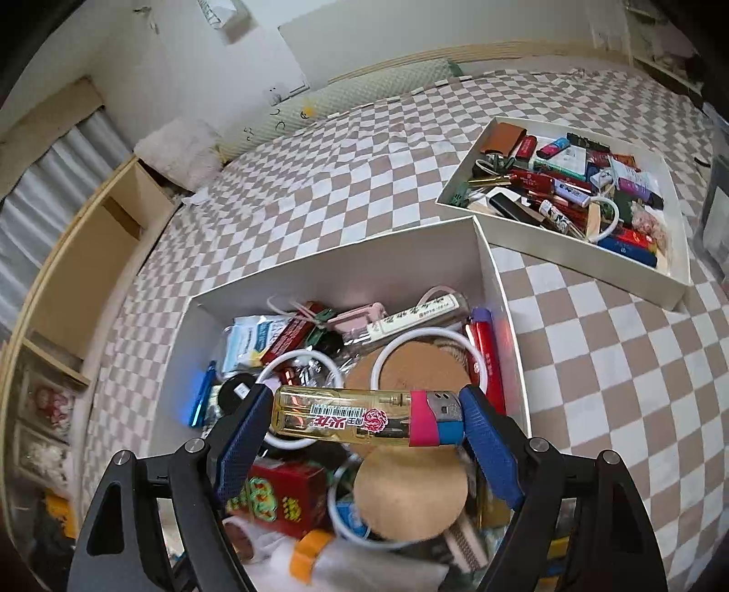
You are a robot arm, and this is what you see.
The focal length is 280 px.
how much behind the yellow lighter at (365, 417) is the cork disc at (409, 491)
3.0 cm
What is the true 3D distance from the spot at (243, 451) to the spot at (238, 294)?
21.9 cm
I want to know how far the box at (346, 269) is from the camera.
22.8 cm
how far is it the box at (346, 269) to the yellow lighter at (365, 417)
14.6 cm
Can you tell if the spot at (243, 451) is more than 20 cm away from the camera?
no
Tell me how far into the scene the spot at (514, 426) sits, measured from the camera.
7.7 cm
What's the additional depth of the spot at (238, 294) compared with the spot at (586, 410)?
9.2 cm
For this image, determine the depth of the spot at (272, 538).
14.8 cm
